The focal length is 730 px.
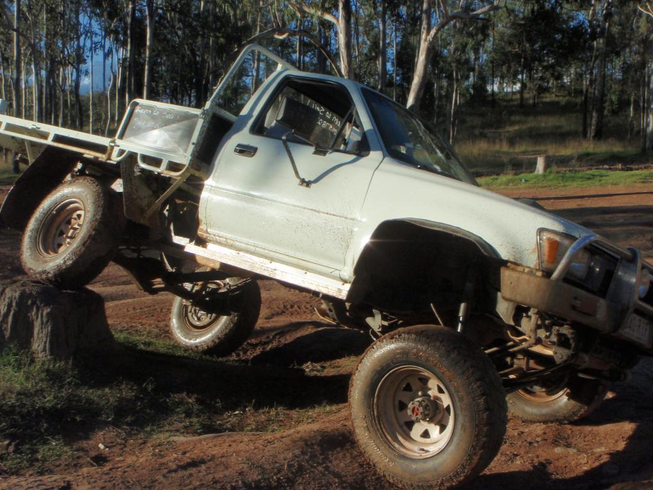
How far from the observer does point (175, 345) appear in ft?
23.9

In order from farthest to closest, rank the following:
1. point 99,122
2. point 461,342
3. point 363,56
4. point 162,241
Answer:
1. point 99,122
2. point 363,56
3. point 162,241
4. point 461,342

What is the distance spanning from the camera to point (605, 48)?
114ft

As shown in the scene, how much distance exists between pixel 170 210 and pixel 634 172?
1765 cm

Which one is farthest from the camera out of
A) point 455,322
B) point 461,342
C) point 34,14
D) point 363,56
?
point 363,56

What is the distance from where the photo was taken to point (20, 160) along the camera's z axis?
21.5 ft

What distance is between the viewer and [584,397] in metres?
5.05

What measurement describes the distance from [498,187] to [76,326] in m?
14.5

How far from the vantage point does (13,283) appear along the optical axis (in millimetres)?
5540

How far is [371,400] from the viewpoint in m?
4.14

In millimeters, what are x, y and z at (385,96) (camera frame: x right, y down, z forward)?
(449, -1132, 5501)

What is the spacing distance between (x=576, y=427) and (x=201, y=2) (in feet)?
99.0

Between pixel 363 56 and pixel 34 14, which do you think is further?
pixel 363 56

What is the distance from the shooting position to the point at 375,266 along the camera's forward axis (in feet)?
15.0

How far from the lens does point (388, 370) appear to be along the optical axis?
13.4 ft

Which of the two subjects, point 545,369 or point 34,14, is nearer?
point 545,369

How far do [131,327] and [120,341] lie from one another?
132 cm

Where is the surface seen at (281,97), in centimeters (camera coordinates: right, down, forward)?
(-33, -111, 545)

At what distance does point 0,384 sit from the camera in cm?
481

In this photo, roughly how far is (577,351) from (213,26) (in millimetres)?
29188

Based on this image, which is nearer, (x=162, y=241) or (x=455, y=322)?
(x=455, y=322)

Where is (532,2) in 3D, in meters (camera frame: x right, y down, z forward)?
(5.40, -6.36, 18.73)

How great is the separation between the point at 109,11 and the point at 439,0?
20.5 metres
